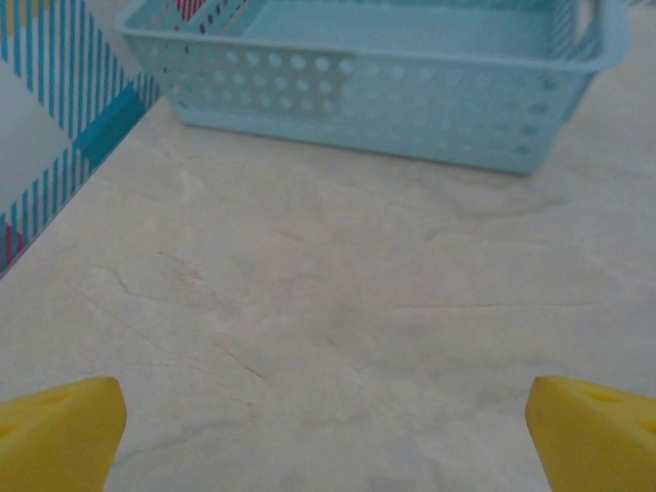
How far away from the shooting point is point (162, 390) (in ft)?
0.687

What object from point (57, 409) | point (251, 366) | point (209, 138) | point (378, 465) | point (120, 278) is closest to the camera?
point (57, 409)

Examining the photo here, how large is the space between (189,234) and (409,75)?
0.541ft

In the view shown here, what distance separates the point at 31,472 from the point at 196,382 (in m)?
0.149

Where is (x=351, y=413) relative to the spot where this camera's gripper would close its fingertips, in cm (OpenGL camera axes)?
(1.3, -4.5, -10.0)

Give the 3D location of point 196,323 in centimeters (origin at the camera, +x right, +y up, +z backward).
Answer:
(-7.1, -4.3, -22.8)

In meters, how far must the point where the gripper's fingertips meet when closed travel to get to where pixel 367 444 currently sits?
0.110

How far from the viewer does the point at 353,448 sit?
0.185 m

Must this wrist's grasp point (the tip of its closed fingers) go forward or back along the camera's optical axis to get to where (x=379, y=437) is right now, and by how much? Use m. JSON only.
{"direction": "forward", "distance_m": 0.093}

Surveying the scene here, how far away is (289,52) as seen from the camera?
226mm

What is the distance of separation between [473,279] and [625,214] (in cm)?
10.2

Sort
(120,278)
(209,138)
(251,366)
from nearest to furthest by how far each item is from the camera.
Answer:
(251,366) < (120,278) < (209,138)

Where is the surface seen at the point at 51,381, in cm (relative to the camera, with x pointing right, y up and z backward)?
(-14.8, -7.4, -21.8)

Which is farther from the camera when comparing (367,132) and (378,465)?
(367,132)

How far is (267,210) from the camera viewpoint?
26.6cm

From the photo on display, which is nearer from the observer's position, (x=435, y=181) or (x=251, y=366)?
(x=251, y=366)

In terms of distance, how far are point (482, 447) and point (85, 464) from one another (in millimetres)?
161

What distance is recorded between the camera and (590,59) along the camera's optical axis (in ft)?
0.661

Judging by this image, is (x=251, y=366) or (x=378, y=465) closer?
(x=378, y=465)

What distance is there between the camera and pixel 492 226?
240 mm

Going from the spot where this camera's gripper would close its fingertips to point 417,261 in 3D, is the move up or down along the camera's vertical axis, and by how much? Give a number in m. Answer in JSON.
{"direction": "up", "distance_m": 0.027}

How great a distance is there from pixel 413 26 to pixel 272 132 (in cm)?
17.0

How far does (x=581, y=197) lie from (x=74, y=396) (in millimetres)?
272

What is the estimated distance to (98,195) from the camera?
0.291 metres

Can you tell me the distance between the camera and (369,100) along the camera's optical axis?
24.0 cm

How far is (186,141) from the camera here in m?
0.311

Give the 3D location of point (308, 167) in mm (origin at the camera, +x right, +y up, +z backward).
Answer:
(-10, 56, -282)
